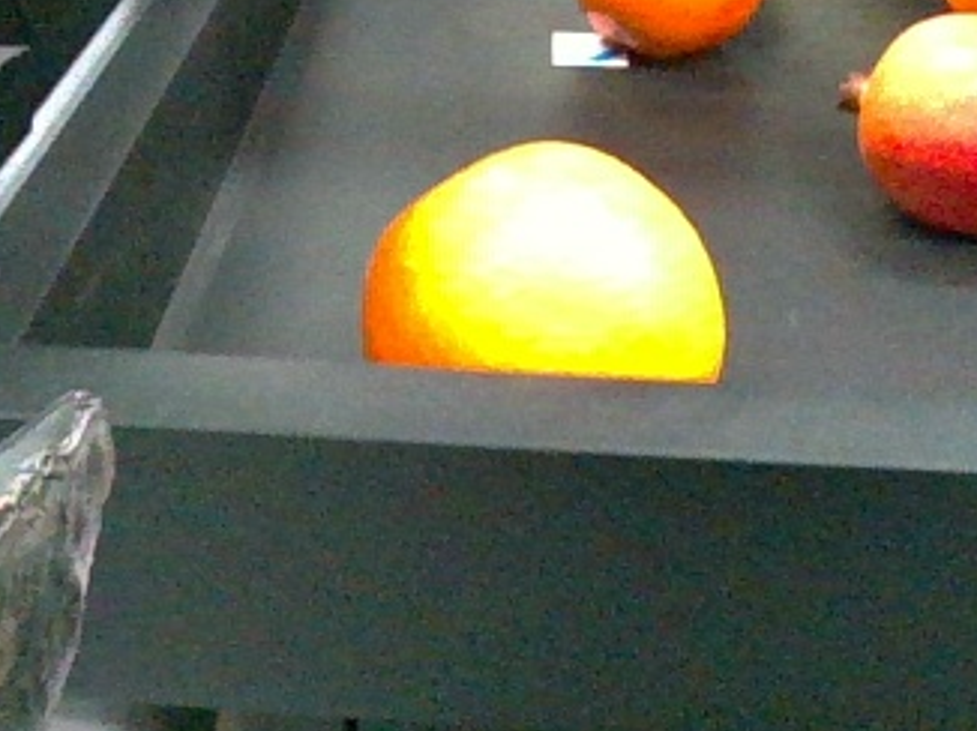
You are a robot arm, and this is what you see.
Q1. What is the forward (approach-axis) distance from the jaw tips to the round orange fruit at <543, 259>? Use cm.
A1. 16.5 cm

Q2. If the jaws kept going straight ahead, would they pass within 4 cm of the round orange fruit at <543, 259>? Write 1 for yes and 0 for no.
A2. 0

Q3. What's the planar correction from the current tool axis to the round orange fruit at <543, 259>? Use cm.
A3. right: 0.8 cm; down: 8.9 cm

